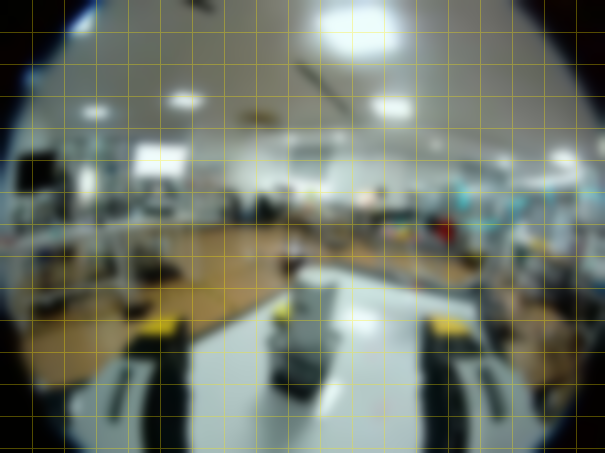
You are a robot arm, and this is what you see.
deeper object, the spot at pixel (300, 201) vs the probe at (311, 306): The spot at pixel (300, 201)
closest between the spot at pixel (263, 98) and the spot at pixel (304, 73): The spot at pixel (304, 73)
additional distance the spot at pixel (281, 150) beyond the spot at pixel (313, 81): 3.53 meters
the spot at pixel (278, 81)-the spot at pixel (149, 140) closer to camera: The spot at pixel (278, 81)
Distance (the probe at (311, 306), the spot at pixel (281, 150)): 6.18 meters
